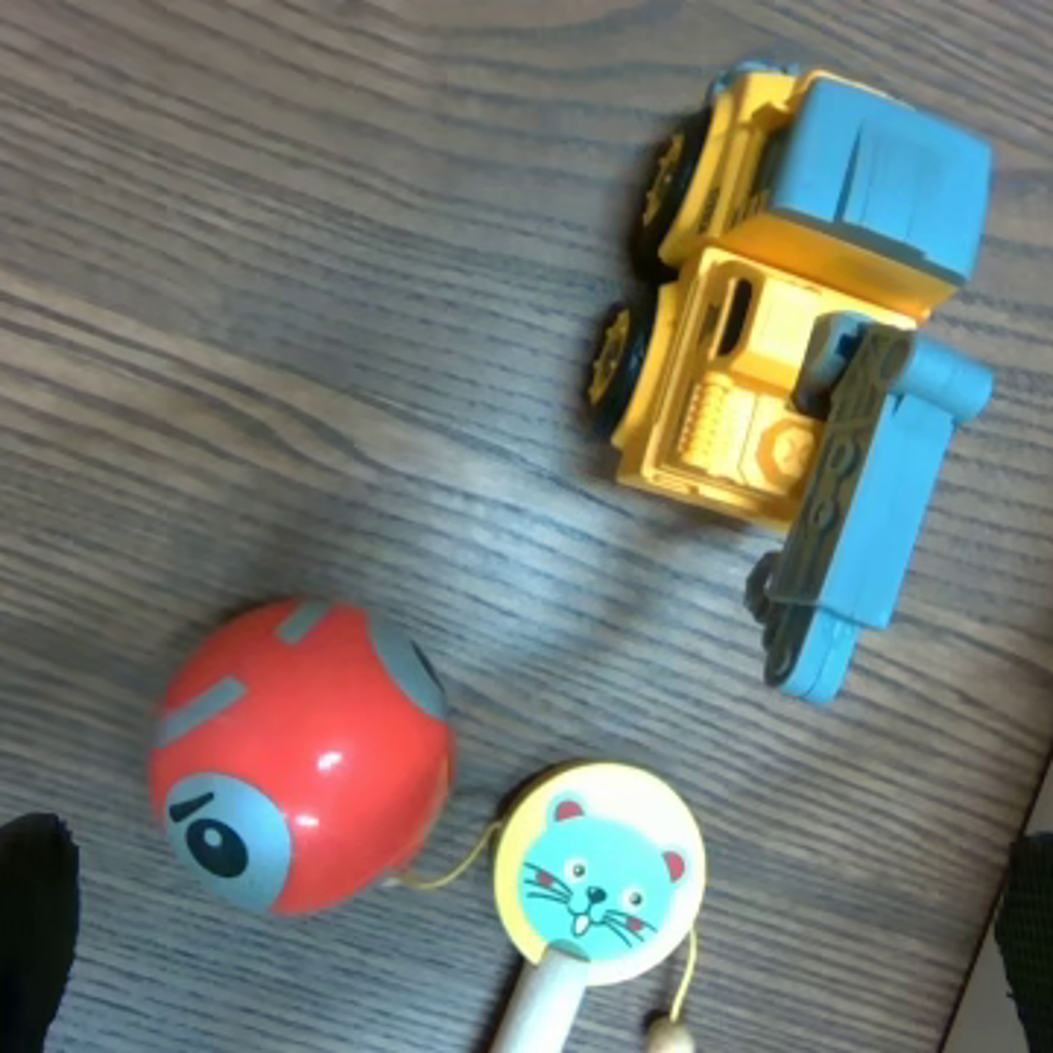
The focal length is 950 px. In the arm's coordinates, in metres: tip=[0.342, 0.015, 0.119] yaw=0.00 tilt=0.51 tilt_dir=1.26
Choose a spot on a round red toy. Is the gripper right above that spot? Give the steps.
Round red toy: at (302, 732)
Spot straight below the gripper: (462, 713)
Gap right in the image ~ -0.029 m
Gap up in the image ~ 0.000 m
Image right, in the arm's axes = (cos(yaw), sin(yaw)) = (cos(0.00), sin(0.00)) = (1.000, 0.000)
Image up, in the arm's axes = (-sin(yaw), cos(yaw)) = (0.000, 1.000)
Move = gap right * image right + gap up * image up = -0.029 * (1.000, 0.000) + 0.000 * (0.000, 1.000) = (-0.029, 0.000) m
New position = tip + move = (0.342, 0.015) + (-0.029, 0.000) = (0.313, 0.015) m
Distance to move = sqrt((-0.029)**2 + 0.000**2) = 0.029 m
Lined up (within 0.02 m)? 0.029 >= 0.02, so no
